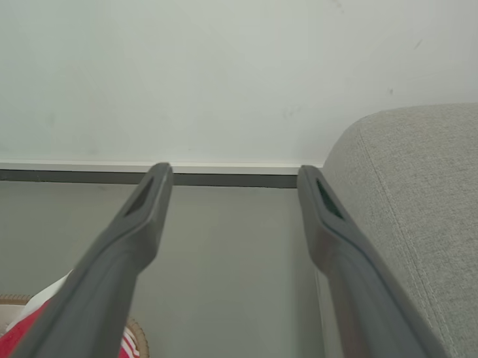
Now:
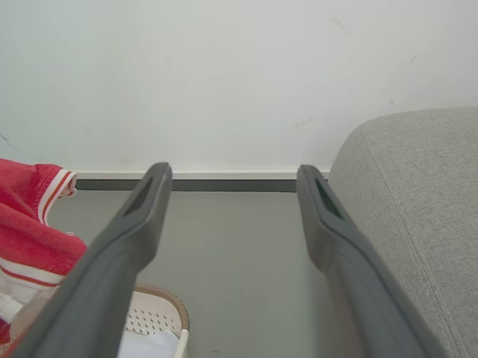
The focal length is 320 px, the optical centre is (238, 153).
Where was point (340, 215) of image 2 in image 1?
on the gripper
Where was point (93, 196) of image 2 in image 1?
[64, 189]
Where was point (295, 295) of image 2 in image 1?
[277, 308]
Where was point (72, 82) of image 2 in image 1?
[30, 62]
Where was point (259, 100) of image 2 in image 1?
[243, 87]
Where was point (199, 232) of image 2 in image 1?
[175, 233]
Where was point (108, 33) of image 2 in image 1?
[68, 6]
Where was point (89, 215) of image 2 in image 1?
[54, 211]
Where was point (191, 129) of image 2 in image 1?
[167, 118]
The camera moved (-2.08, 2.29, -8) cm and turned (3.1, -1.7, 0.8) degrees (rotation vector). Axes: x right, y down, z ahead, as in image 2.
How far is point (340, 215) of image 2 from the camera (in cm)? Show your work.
In image 1: it moves with the camera, so can't triangulate
Depth by eye ≈ 8.6 cm
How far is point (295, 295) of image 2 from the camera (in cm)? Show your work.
In image 1: (277, 308)
Lens distortion: small
Without the rotation = (277, 308) rotated by (-3.1, 1.7, -0.8) degrees = (290, 330)
Parallax in y = 330 - 295 = 35 px
Pixels from centre = 330 - 153 = 177 px
Depth = (focal length × move down - pixels from centre × move ahead) / parallax = (320 × 2.29 - 177 × (-8)) / 35 = (732.8 - (-1416)) / 35 = 2148.8 / 35 = 61.4 cm
